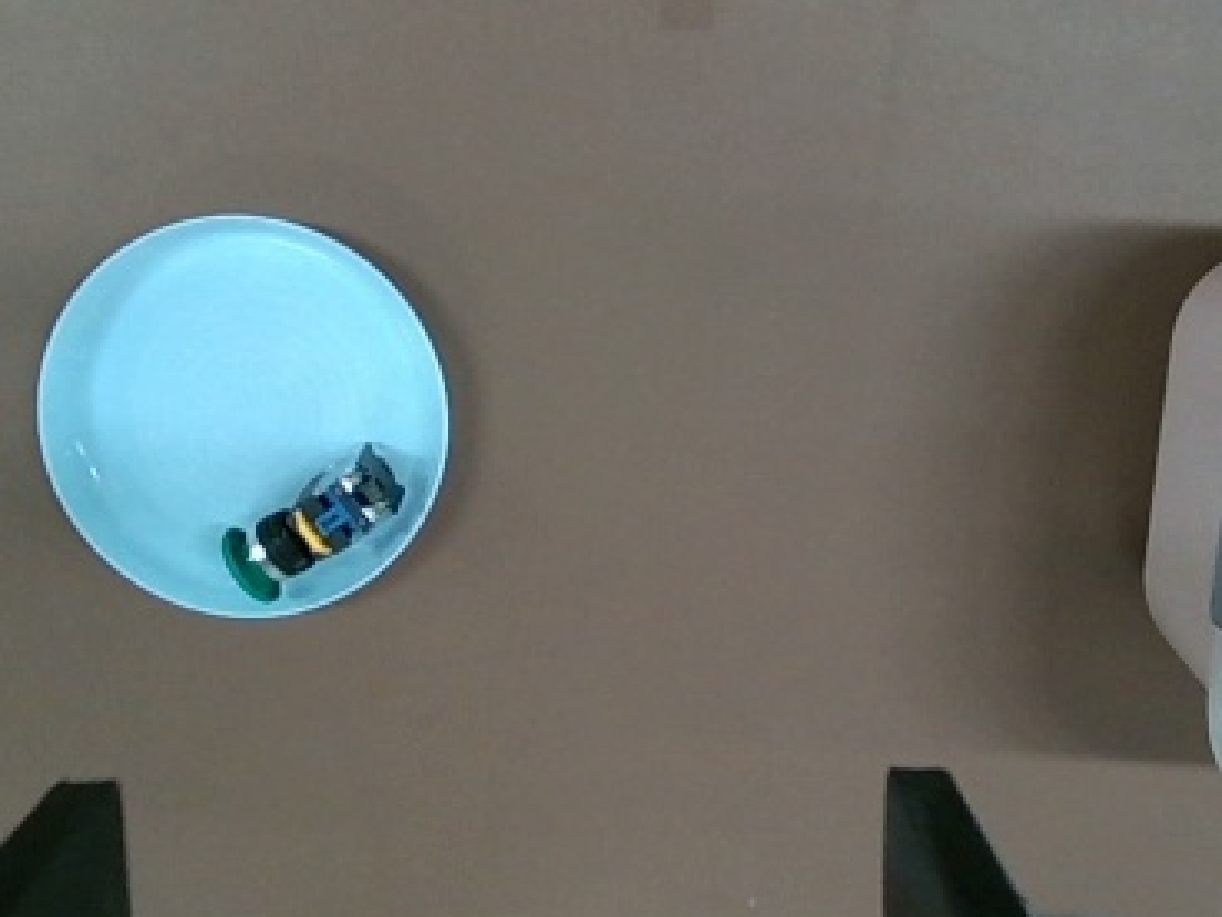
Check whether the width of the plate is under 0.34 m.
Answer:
Yes
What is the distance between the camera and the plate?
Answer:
Approx. 0.585 m
